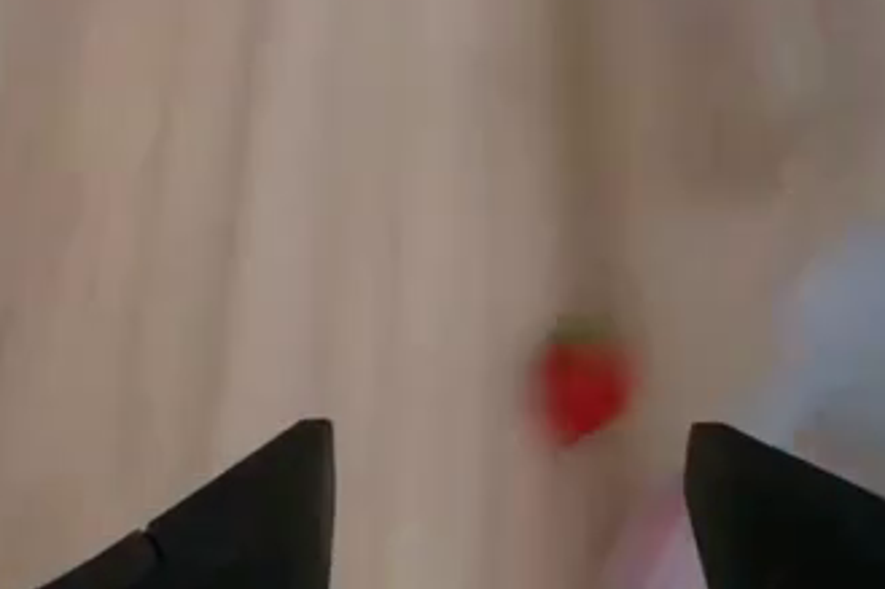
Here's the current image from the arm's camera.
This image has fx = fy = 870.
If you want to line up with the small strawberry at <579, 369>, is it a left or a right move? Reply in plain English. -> To center on the small strawberry at <579, 369>, the arm must translate right.
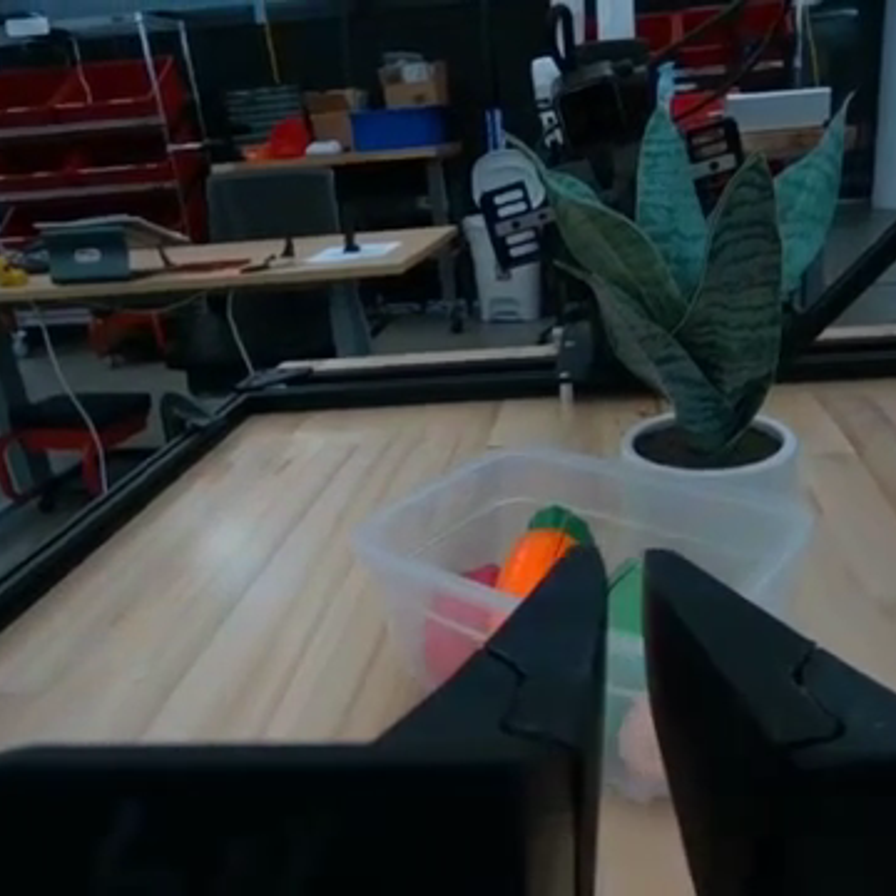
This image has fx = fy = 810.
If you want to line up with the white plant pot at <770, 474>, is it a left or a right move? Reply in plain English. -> To center on the white plant pot at <770, 474>, the arm must translate right.
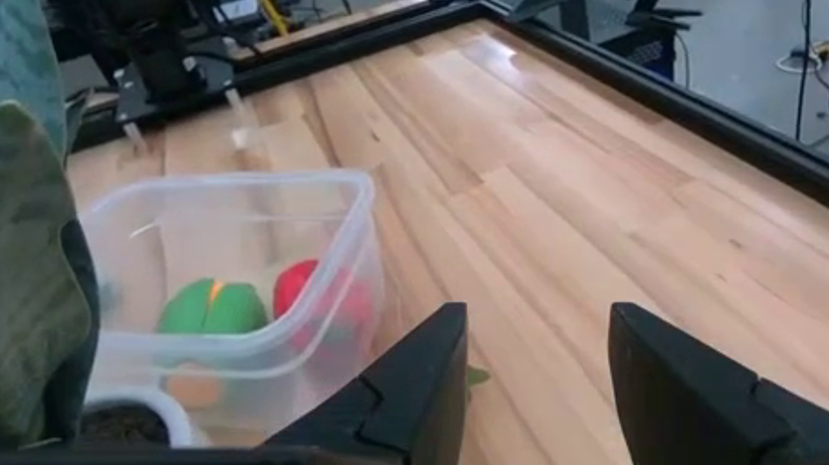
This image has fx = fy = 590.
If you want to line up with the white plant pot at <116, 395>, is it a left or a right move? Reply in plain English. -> To center on the white plant pot at <116, 395>, the arm must translate left.
